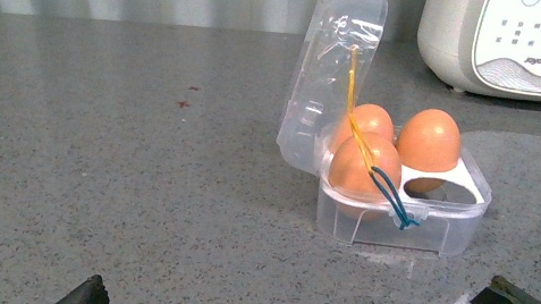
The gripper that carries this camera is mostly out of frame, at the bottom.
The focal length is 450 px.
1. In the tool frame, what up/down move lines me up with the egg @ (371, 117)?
Down by 3.2 cm.
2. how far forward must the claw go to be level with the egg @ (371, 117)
About 20.2 cm.
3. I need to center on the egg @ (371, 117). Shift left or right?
Right.
